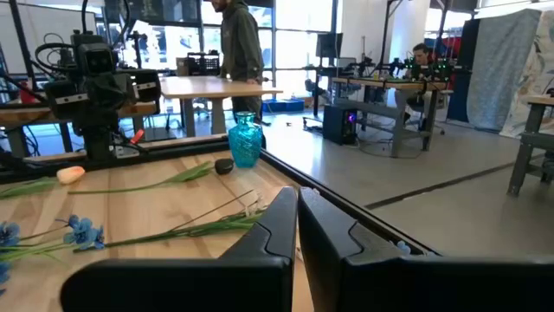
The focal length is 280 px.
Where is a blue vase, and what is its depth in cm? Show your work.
Position in the image: (245, 134)
Opposite edges: (245, 112), (245, 167)
Size in pixels = 167 - 112 = 55 px
Physical size ≈ 12.9 cm
Depth = focal length × physical size / size in pixels = 280 × 12.9 / 55 = 65.7 cm
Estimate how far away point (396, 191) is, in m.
2.432
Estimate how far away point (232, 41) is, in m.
2.112
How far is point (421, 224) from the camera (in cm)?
194.9
